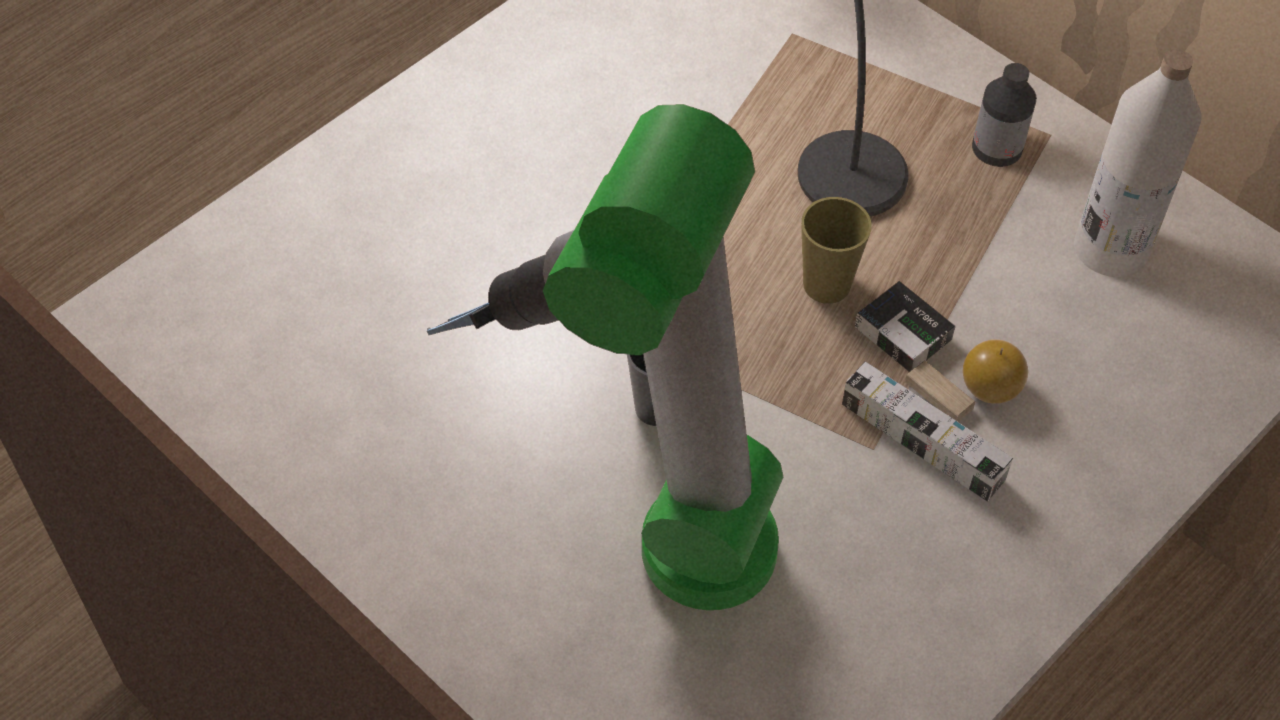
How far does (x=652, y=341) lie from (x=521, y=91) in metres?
0.858

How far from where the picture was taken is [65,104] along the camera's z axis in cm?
337.6

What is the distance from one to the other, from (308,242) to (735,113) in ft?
1.796

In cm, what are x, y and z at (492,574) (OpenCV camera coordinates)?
(-15.2, 22.2, 189.4)

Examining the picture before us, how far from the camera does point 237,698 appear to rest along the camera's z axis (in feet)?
6.738

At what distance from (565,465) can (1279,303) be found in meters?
0.847

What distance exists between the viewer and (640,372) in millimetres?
1910

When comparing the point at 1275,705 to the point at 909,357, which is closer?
the point at 909,357

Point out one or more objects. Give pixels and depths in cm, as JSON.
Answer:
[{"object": "box", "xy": [926, 431], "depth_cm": 194.6}, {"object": "bottle", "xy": [1005, 117], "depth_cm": 215.4}]

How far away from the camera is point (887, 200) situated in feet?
7.111

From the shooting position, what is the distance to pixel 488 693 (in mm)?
1817

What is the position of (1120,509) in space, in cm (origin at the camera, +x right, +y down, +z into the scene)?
(51.1, 15.9, 194.8)

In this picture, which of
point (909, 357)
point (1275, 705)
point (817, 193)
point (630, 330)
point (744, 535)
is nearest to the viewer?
point (630, 330)

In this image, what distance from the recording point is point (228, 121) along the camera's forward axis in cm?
335.7

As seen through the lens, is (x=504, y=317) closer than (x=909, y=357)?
Yes

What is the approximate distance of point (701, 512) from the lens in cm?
176.8

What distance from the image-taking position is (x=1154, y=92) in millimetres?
1923

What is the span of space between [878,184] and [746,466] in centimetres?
55.6
